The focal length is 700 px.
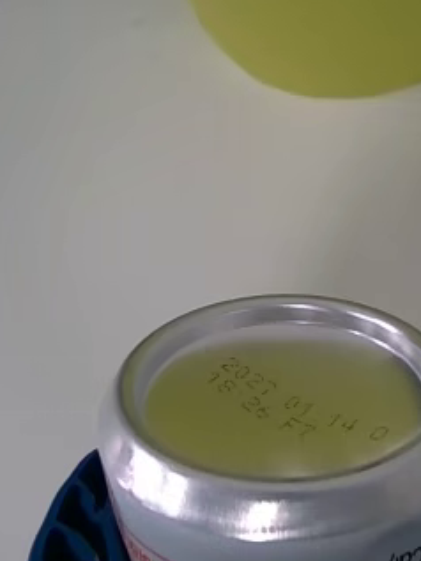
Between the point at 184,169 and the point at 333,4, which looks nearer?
the point at 333,4

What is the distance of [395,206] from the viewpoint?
294 millimetres

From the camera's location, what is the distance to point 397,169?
0.975ft

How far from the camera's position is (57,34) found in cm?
34.3

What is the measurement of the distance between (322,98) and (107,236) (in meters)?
0.116

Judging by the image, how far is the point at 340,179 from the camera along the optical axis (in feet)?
0.988

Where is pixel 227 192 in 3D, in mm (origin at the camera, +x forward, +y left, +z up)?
(309, -8, 40)

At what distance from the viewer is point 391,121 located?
30.2 centimetres

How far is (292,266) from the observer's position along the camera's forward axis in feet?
0.974

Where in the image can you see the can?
(283, 473)

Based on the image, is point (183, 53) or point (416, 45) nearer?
point (416, 45)

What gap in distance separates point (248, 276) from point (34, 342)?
9.6 cm

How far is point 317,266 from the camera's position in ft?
0.968

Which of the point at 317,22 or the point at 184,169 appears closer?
the point at 317,22

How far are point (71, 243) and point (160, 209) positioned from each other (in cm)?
4.2

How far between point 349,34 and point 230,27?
53 millimetres

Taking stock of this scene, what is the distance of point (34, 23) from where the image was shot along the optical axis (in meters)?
0.346

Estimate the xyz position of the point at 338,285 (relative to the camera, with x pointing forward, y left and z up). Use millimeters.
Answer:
(292, -54, -2)
